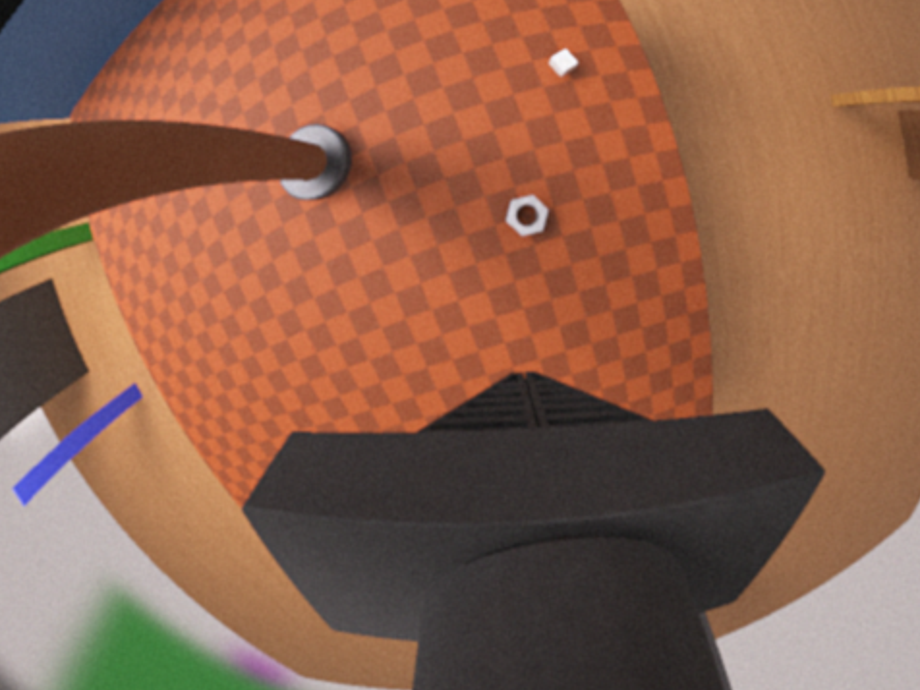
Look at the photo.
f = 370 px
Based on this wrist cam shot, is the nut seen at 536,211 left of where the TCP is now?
no
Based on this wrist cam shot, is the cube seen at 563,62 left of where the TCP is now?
no
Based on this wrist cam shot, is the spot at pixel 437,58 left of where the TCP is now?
yes
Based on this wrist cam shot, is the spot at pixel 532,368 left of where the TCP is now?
no
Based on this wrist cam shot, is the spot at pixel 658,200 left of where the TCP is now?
no
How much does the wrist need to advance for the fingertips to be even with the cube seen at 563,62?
About 0.273 m, forward only.
